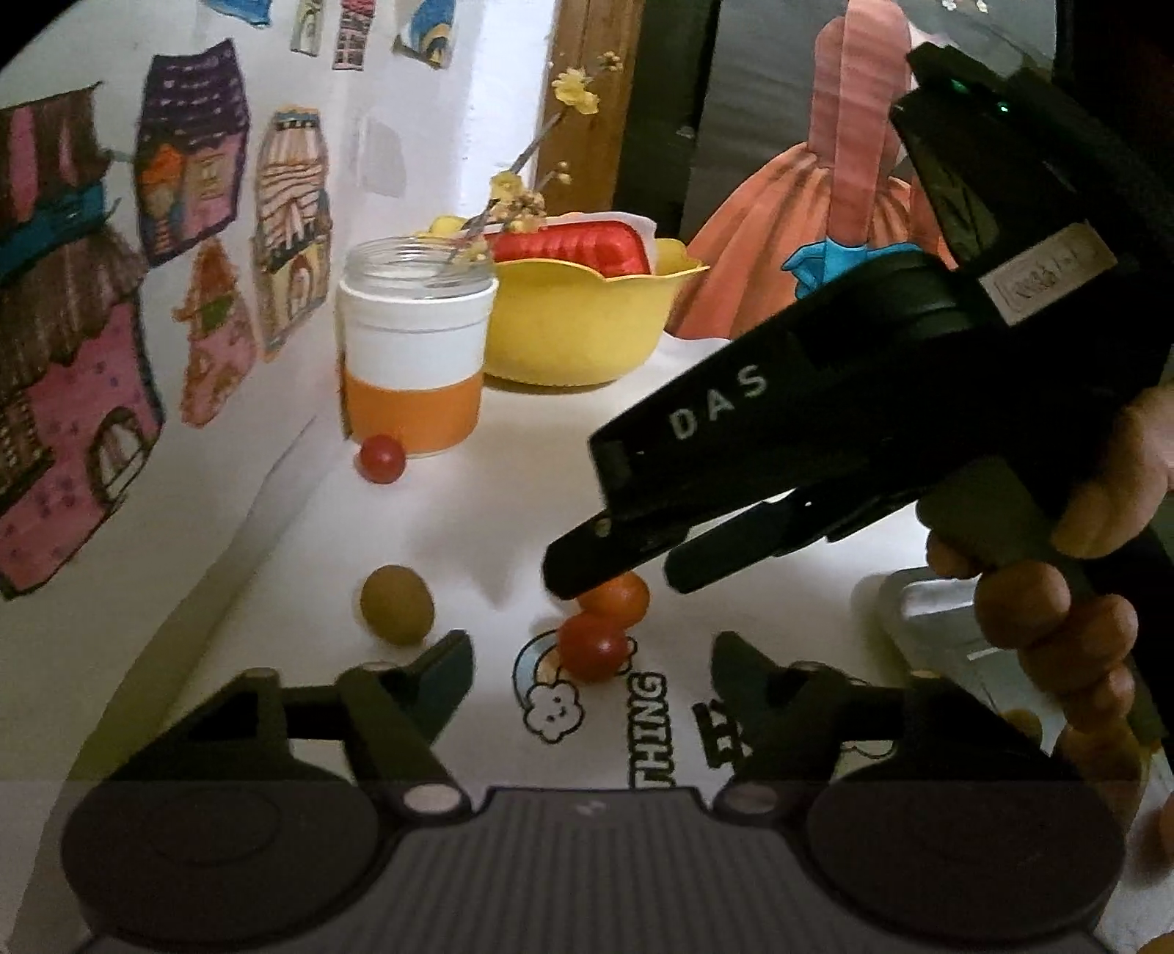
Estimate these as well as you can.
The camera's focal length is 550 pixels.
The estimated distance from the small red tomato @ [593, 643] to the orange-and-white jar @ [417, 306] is seventeen centimetres.
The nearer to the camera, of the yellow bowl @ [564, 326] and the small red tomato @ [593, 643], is the small red tomato.
